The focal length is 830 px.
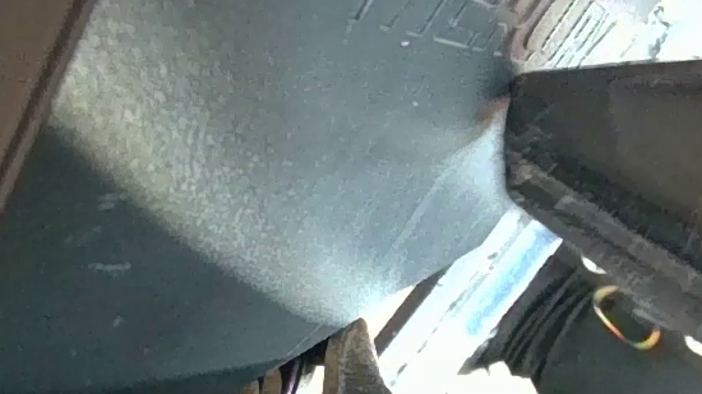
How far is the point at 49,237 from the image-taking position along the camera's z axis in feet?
0.20

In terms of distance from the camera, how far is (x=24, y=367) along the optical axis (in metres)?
0.07

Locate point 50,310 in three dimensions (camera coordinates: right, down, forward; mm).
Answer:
(-25, 9, 66)

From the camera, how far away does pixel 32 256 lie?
60mm

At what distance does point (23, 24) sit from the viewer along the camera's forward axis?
5.3cm

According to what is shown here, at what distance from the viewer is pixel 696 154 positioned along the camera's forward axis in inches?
3.94

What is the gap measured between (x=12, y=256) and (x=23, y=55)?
0.049 ft

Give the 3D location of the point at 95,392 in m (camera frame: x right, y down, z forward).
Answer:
(-0.026, 0.019, 0.080)

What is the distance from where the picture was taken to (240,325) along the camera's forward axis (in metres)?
0.10

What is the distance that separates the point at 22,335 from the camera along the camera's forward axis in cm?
6.5

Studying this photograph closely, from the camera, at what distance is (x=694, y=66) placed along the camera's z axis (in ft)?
0.36

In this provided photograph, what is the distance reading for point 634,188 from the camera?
0.10 m

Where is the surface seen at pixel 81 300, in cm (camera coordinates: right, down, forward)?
(-2.3, 0.9, 6.9)
